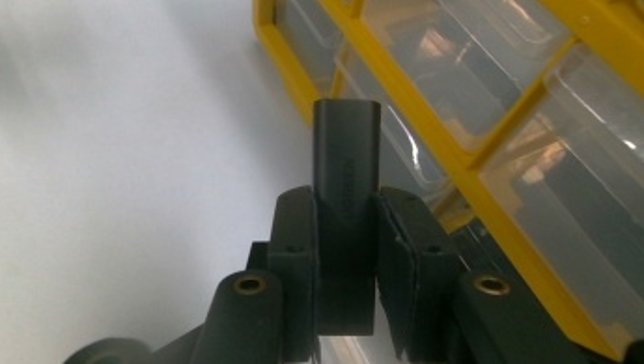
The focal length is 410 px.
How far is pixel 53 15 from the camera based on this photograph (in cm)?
38.5

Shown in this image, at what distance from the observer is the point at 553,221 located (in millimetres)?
178

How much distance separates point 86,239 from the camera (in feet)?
0.919

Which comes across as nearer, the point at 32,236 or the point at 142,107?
the point at 32,236

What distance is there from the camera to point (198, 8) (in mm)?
418

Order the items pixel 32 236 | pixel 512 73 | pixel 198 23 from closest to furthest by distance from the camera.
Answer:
pixel 512 73
pixel 32 236
pixel 198 23

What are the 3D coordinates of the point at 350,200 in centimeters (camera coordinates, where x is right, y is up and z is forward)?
(0.6, -0.4, 9.1)

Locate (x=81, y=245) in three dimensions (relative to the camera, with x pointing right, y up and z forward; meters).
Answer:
(-0.169, -0.045, 0.278)

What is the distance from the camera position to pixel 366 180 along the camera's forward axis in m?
0.091

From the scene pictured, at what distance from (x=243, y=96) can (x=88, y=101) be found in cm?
13.1

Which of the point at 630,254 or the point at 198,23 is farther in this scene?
the point at 198,23

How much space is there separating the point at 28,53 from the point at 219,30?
0.172m

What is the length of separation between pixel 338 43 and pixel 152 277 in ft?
0.663

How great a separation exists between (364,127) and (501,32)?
119mm

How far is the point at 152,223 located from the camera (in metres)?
0.293

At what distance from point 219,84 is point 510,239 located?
0.911 feet

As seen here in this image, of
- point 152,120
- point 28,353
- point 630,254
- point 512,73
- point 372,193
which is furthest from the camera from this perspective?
point 152,120

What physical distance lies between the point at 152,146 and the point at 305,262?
0.969 feet

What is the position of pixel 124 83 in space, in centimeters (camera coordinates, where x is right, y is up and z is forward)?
(-17.5, 8.8, 35.6)

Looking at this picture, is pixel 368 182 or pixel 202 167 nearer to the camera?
pixel 368 182

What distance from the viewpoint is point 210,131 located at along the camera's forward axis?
13.43 inches

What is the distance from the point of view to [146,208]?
0.298m

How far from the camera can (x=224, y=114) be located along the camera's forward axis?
0.352 meters
